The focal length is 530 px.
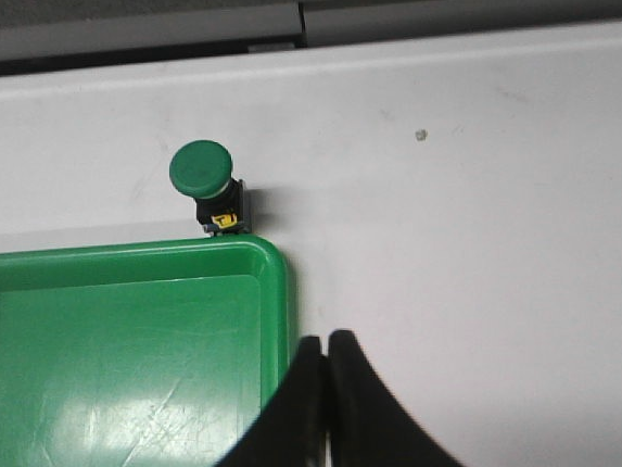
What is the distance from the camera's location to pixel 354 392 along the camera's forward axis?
8.7 centimetres

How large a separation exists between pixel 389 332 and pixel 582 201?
0.165 meters

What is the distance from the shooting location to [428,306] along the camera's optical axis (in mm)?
353

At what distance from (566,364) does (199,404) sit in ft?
0.756

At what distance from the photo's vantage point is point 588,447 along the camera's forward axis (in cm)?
31.2

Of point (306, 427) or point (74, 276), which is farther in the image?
point (74, 276)

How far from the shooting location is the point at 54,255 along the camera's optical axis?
0.363 meters

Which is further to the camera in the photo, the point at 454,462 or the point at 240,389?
the point at 240,389

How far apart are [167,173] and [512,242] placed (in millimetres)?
258

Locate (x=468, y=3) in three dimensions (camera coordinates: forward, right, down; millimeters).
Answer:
(414, 122, -178)

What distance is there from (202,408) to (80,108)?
267 millimetres

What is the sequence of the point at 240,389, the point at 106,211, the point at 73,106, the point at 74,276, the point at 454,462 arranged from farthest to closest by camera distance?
1. the point at 73,106
2. the point at 106,211
3. the point at 74,276
4. the point at 240,389
5. the point at 454,462

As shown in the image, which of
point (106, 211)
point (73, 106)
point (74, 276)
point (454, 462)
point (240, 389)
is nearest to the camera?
point (454, 462)

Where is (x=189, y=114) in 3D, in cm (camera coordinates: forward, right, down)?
(43.3, -9.8, -9.6)

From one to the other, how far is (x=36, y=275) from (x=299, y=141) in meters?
0.208

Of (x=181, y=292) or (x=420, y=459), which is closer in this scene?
(x=420, y=459)

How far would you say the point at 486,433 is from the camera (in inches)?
12.60

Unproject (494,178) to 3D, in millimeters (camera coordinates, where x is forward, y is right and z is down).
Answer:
(385, 133, -40)

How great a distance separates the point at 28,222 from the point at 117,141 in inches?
3.50

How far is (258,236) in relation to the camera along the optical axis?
35.6 centimetres

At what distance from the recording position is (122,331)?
1.210 feet

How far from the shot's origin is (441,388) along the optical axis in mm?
333

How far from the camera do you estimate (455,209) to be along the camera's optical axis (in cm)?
37.9
